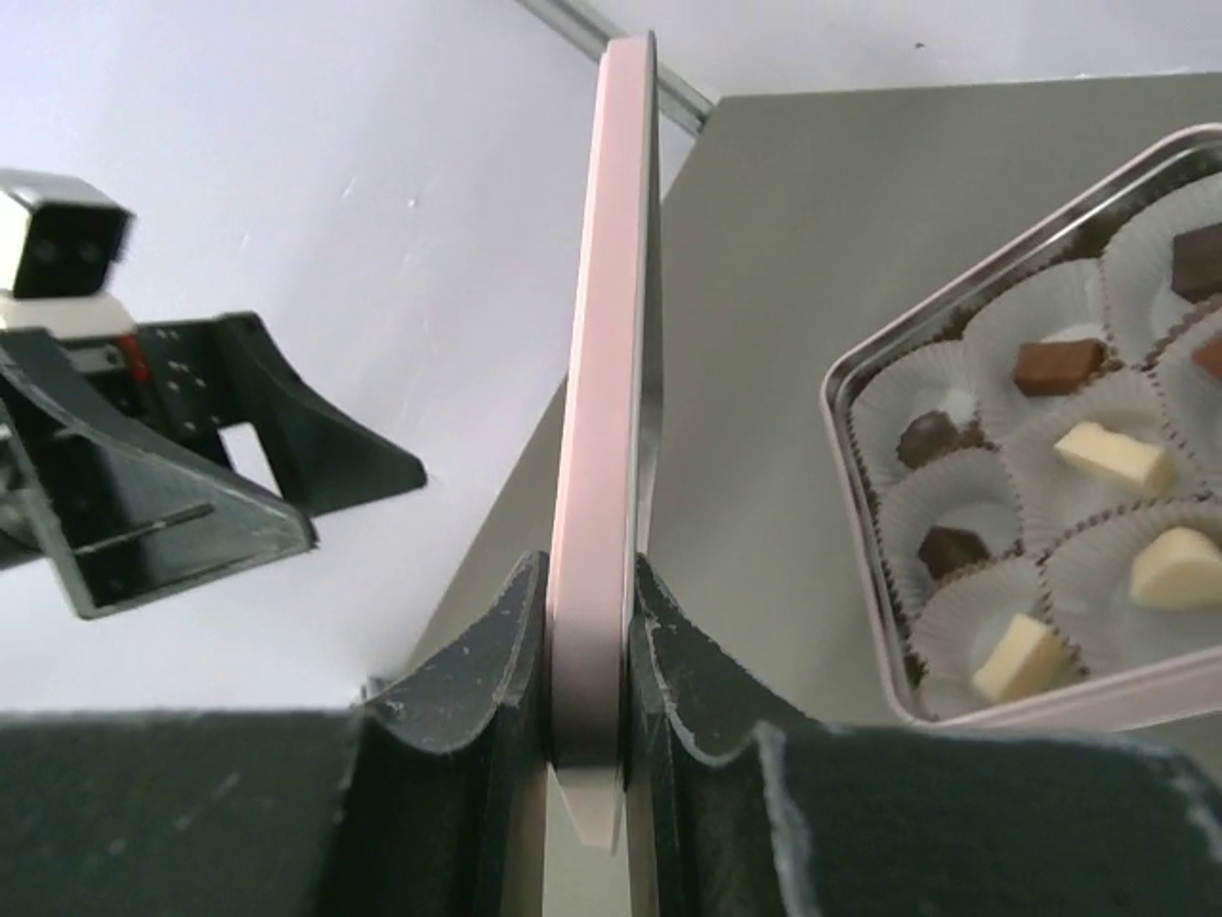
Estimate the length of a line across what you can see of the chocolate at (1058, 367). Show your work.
True span ~ 3.4 cm
Opposite edges: (1014, 371), (1100, 365)
Span in the image = sqrt((1100 - 1014)**2 + (371 - 365)**2) = 86 px
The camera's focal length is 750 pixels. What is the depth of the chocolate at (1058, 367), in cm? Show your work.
Depth = focal length * true span / span in the image = 750 * 3.4 / 86 = 29.7 cm
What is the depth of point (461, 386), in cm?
79.4
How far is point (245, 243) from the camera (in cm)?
67.0
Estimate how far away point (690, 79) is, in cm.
70.6
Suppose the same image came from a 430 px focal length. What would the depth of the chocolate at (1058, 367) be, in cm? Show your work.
Depth = focal length * true span / span in the image = 430 * 3.4 / 86 = 17.0 cm
